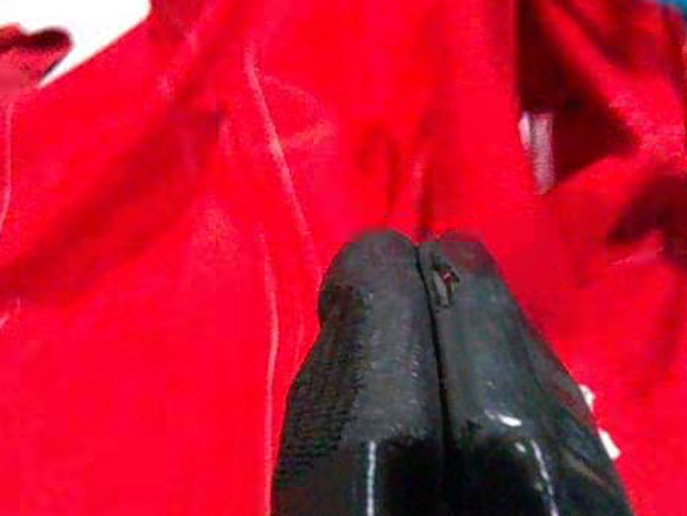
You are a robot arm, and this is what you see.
is the camera less than 0.1 meters away from point (360, 334)
(A) Yes (B) No
A

What's the camera depth reading for point (28, 346)?
(A) 0.093 meters (B) 0.203 meters (C) 0.043 meters
B

How far is point (65, 57) from me, looking through this camera?
(A) 0.786 meters (B) 0.394 meters (C) 0.557 meters
B

Report the depth value at point (123, 470).
(A) 0.542 meters (B) 0.169 meters (C) 0.971 meters (D) 0.302 meters
B

What depth would a depth sensor at the camera report for point (319, 363)?
(A) 0.018 meters (B) 0.065 meters (C) 0.034 meters (D) 0.009 meters
B

Estimate the camera's range to point (426, 340).
(A) 0.254 meters (B) 0.035 meters (C) 0.068 meters (D) 0.131 meters
C

From this vantage point, how far off is point (439, 406)?
(A) 0.062 meters (B) 0.112 meters
A

